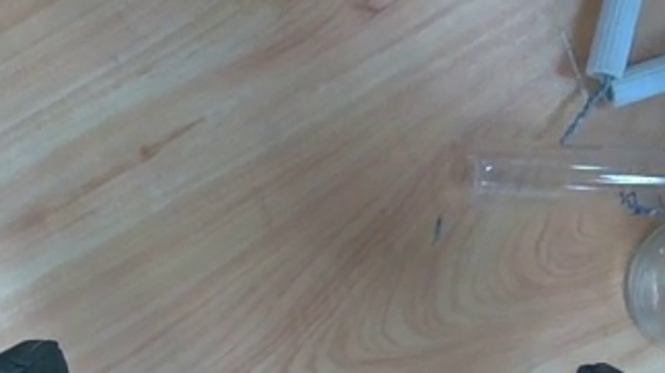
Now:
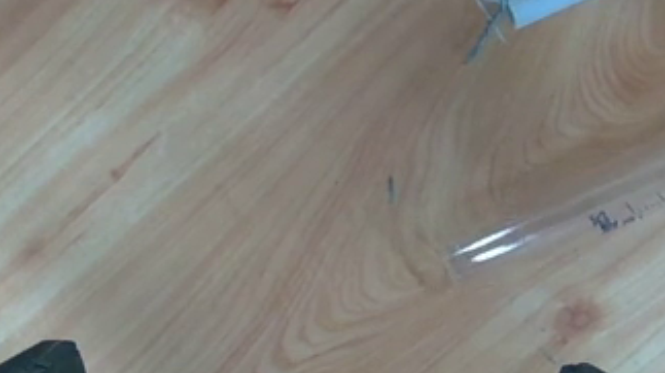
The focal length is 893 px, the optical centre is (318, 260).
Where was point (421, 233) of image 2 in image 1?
[457, 282]
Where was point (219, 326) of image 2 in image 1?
[224, 339]
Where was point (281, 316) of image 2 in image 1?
[293, 340]
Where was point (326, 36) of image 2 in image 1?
[406, 53]
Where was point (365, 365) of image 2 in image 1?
out of view
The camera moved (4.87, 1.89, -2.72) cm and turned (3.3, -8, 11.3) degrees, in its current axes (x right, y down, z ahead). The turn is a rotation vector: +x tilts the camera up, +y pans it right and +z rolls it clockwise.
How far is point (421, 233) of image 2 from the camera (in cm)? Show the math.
Same point in image 1: (457, 282)
Lens distortion: small
Corrected for the turn = (457, 282) rotated by (-3.3, 8, -11.3) degrees = (595, 294)
Shift in x = 595 - 421 = 174 px
Pixels from centre = 595 - 318 = 277 px
Depth = (focal length * move right - pixels from centre * move ahead) / shift = (893 * 4.87 - 277 * (-2.72)) / 174 = (4348.91 - (-753.44)) / 174 = 5102.35 / 174 = 29.3 cm
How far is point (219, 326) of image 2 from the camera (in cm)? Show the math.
Same point in image 1: (224, 339)
Lens distortion: small
Corrected for the turn = (224, 339) rotated by (-3.3, 8, -11.3) degrees = (370, 395)
Shift in x = 370 - 219 = 151 px
Pixels from centre = 370 - 318 = 52 px
Depth = (focal length * move right - pixels from centre * move ahead) / shift = (893 * 4.87 - 52 * (-2.72)) / 151 = (4348.91 - (-141.44)) / 151 = 4490.35 / 151 = 29.7 cm
